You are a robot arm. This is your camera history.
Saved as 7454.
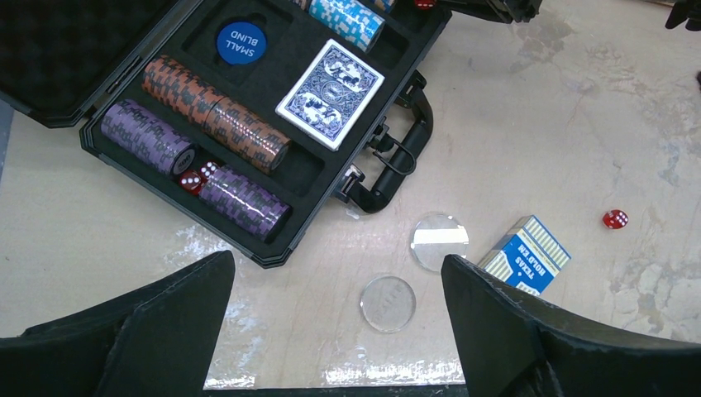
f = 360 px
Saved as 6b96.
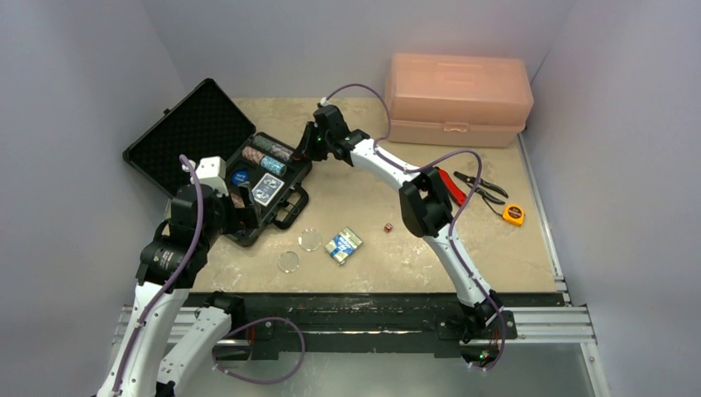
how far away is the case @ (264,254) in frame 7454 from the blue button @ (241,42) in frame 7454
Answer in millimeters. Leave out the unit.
212
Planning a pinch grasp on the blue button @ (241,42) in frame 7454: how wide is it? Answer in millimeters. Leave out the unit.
49
